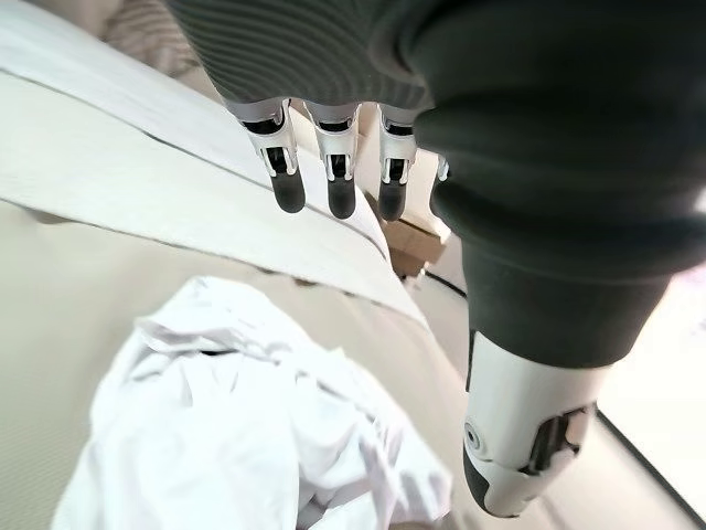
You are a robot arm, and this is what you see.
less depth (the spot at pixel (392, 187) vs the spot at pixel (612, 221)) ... spot at pixel (612, 221)
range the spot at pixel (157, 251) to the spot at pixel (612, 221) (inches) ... 16
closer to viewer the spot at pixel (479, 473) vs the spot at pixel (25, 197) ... spot at pixel (479, 473)
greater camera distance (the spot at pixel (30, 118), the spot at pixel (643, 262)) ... spot at pixel (30, 118)
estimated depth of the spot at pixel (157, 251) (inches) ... 14
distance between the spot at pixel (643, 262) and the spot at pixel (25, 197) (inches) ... 19
